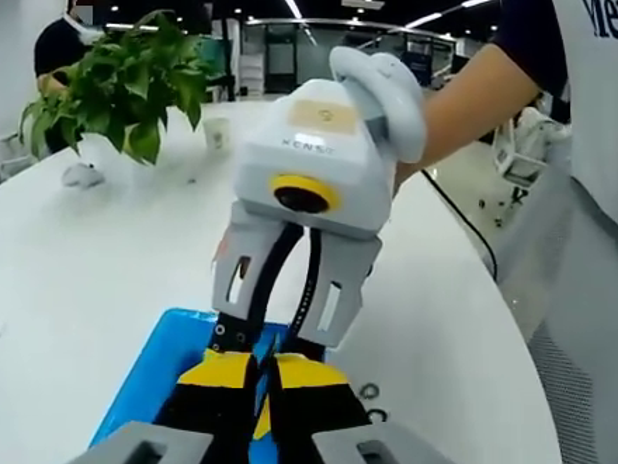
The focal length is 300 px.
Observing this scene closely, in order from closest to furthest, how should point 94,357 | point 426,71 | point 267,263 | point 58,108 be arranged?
point 267,263
point 94,357
point 58,108
point 426,71

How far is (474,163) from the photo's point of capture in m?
3.422

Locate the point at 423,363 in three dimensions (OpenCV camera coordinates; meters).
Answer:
(0.107, 0.117, 0.235)

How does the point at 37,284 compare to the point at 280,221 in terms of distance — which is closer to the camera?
the point at 280,221

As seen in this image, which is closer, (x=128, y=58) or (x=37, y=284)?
(x=37, y=284)

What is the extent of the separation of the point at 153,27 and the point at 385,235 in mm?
556

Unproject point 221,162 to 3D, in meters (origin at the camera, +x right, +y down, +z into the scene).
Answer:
(-0.197, -0.159, 0.636)

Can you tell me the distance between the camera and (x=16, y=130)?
1.620 meters

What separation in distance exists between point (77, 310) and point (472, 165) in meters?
4.032

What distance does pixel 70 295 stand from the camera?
25.6 cm

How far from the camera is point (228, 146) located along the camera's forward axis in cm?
71.1

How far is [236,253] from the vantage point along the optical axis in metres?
0.165

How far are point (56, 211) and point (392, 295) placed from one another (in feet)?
1.938

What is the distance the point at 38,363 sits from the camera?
171 millimetres

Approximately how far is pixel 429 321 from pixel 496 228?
2.208 meters

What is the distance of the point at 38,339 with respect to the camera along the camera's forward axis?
0.632 ft

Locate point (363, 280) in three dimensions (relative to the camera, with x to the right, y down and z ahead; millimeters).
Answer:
(30, 26, 159)

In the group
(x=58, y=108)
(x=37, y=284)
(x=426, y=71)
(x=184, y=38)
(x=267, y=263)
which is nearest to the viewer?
(x=267, y=263)

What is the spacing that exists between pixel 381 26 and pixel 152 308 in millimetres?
6431

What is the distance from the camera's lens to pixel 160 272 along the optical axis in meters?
0.315

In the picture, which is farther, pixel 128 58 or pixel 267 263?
pixel 128 58

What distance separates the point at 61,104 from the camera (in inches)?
13.25

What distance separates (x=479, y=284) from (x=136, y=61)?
1.929 ft
